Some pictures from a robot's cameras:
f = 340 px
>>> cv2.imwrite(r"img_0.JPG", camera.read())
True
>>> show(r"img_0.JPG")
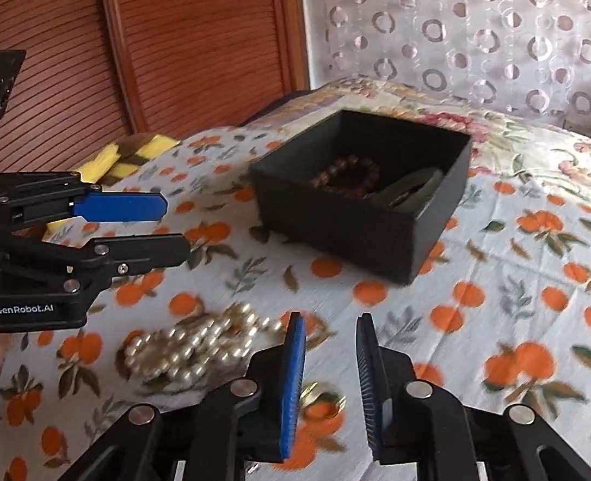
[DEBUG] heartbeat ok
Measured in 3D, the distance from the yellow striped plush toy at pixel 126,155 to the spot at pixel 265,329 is 552 millimetres.
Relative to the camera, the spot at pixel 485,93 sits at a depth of 1631 millimetres.
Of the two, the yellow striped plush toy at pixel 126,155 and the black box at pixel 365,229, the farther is the yellow striped plush toy.
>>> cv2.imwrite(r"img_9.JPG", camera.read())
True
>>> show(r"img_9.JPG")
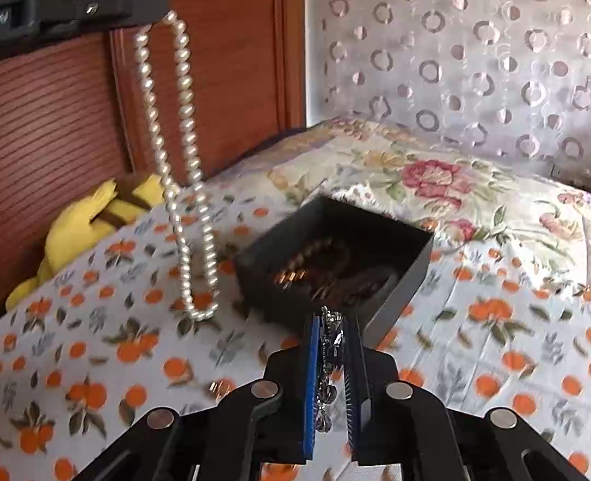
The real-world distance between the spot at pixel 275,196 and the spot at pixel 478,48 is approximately 1551 millimetres.
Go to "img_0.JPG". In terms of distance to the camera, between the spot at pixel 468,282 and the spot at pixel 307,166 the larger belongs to the spot at pixel 307,166.
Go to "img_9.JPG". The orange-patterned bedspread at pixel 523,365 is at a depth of 215 millimetres.
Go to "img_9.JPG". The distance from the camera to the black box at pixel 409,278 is 252 millimetres.
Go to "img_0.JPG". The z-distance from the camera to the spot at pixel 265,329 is 193 millimetres.
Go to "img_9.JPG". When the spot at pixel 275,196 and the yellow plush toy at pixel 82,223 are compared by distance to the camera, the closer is the yellow plush toy at pixel 82,223.
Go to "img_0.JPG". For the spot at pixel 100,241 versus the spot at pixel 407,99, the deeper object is the spot at pixel 407,99.
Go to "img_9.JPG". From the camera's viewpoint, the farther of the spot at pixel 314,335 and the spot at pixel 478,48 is the spot at pixel 478,48.
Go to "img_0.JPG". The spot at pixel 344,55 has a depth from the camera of 2019 millimetres.
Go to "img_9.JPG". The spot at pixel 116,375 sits 245 millimetres from the camera.
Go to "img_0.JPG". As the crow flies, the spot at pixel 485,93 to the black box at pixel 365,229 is 1999 millimetres.
